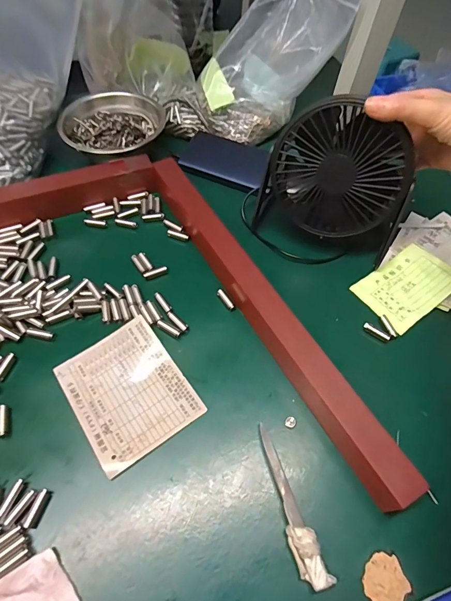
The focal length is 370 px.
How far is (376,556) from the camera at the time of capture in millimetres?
252

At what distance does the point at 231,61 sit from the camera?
0.479 m

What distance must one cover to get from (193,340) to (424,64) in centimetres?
169.6

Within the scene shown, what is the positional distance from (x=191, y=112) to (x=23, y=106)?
0.665ft

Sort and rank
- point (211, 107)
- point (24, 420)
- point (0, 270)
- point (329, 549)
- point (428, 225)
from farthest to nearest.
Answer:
point (211, 107)
point (428, 225)
point (0, 270)
point (24, 420)
point (329, 549)

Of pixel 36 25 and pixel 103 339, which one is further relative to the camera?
pixel 36 25

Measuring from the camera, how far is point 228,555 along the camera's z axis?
0.820 feet

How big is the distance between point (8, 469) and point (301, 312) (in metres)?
0.279

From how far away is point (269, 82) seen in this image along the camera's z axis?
49.1cm

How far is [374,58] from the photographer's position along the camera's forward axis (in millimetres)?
385

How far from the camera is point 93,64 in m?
0.461

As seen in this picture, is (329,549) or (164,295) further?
(164,295)

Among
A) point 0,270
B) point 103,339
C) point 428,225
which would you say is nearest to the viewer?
point 103,339

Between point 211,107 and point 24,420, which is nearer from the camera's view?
point 24,420

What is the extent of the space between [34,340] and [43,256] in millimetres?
101

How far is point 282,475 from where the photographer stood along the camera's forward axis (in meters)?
0.269

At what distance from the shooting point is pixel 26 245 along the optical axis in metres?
0.392

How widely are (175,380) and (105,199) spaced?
0.787ft

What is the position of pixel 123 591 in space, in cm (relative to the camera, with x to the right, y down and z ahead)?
(-6.6, 18.8, 23.7)

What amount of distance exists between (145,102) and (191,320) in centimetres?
29.8

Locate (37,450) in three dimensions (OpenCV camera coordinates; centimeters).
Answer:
(-14.3, 11.5, 27.9)

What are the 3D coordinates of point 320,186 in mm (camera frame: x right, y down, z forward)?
(92, -110, 353)

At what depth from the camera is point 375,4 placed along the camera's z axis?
1.131 ft
